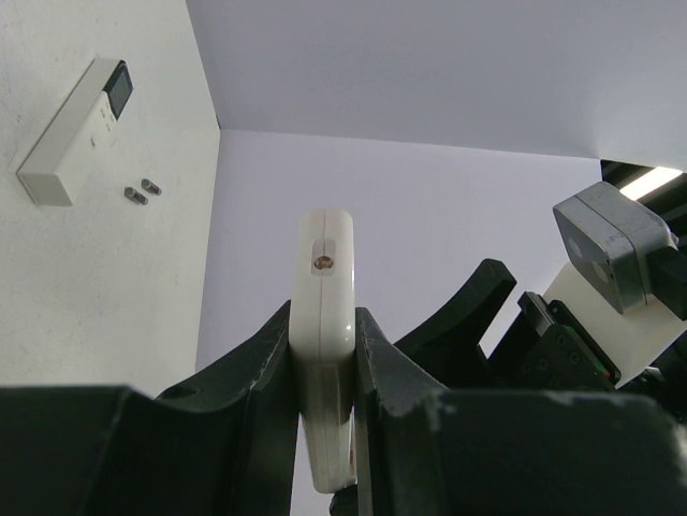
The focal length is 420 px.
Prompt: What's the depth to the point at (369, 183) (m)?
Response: 0.951 m

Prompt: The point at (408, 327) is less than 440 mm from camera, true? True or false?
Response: false

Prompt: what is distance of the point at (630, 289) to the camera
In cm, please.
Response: 16.2 cm

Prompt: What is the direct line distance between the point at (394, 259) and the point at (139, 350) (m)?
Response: 0.551 m

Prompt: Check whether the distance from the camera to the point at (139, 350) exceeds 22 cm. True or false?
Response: true

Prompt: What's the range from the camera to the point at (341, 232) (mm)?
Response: 117 mm

